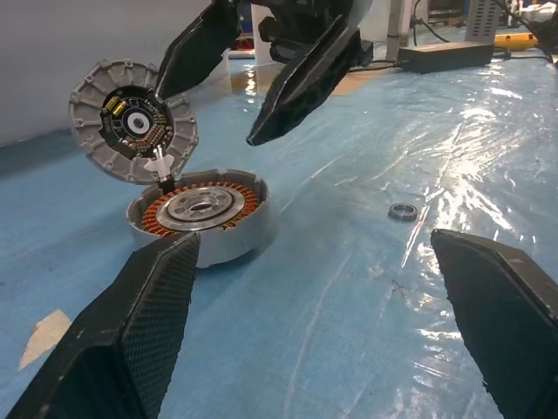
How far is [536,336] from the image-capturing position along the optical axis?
0.064 metres

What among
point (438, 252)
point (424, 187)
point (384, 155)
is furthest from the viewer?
point (384, 155)

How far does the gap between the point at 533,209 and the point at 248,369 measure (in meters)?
0.244

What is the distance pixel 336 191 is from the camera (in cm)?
31.0

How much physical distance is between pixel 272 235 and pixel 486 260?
18.9 cm

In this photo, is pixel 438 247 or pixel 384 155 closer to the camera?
pixel 438 247

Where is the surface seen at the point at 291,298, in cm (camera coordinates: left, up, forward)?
(-0.6, -5.0, 19.9)

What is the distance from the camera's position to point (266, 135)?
6.16 inches

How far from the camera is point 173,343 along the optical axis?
82 mm

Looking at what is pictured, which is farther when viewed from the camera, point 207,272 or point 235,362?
point 207,272

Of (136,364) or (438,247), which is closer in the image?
(136,364)

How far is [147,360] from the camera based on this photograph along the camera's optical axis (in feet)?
0.220

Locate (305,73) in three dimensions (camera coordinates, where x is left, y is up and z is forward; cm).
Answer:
(-1.2, 6.5, 16.0)

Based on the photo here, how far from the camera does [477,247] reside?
0.266ft

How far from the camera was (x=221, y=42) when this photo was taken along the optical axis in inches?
8.35

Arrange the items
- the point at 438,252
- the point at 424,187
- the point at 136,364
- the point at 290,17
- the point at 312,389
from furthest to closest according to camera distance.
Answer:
the point at 424,187
the point at 290,17
the point at 312,389
the point at 438,252
the point at 136,364

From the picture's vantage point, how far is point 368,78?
77.8 cm

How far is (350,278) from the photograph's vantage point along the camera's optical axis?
0.210m

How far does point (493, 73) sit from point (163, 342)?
0.870m

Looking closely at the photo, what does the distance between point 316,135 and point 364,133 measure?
6.2 centimetres

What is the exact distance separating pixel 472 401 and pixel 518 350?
0.098m

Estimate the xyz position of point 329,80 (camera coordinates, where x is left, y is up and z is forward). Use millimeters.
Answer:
(-24, 65, 166)

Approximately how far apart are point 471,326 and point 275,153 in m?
0.346
